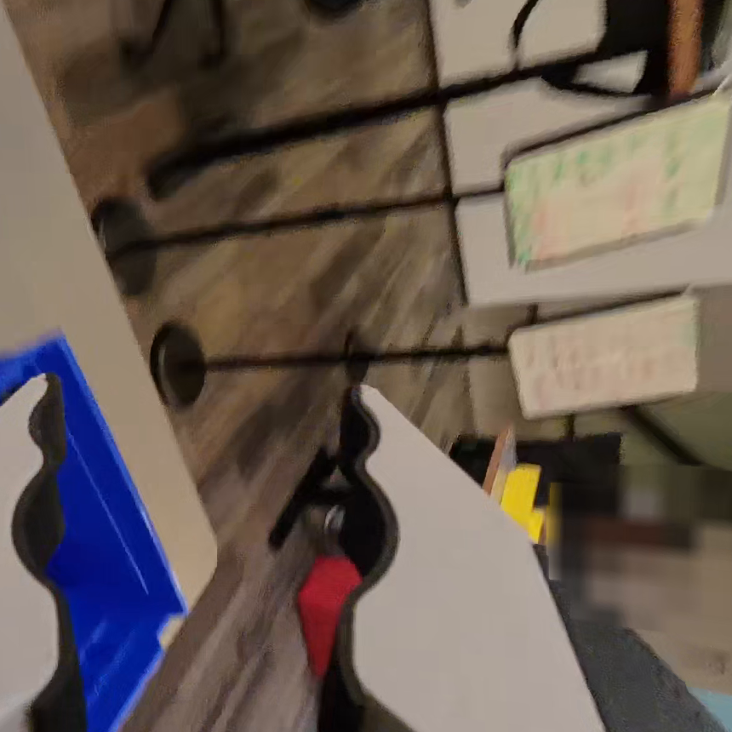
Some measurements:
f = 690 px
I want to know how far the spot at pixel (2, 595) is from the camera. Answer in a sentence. That's 0.07 m.
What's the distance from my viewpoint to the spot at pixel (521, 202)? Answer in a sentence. It's about 1.34 m away.
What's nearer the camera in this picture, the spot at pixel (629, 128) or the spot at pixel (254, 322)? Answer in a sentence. The spot at pixel (629, 128) is closer to the camera.
